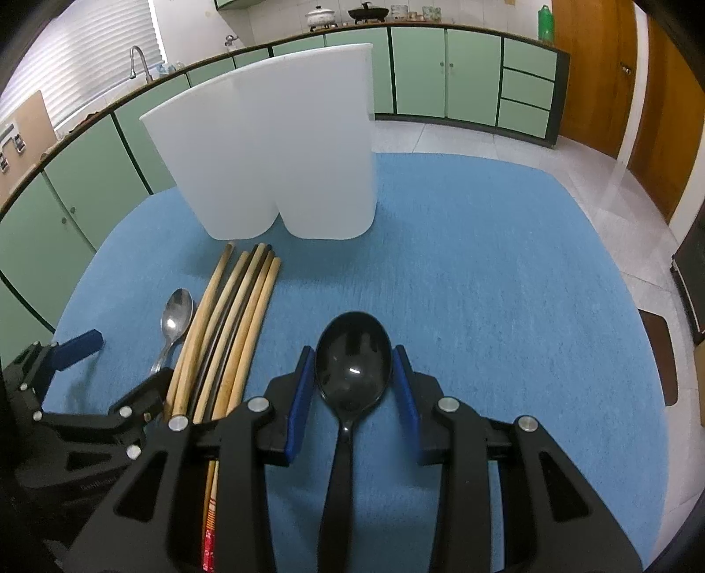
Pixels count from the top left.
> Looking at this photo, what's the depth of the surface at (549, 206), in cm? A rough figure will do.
21 cm
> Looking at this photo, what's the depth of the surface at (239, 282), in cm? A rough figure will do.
18 cm
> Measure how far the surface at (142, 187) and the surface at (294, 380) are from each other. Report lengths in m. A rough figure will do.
1.50 m
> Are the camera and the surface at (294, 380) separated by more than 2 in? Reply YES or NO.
YES
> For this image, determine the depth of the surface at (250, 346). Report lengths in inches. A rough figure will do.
6 in
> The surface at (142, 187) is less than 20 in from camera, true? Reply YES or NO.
NO
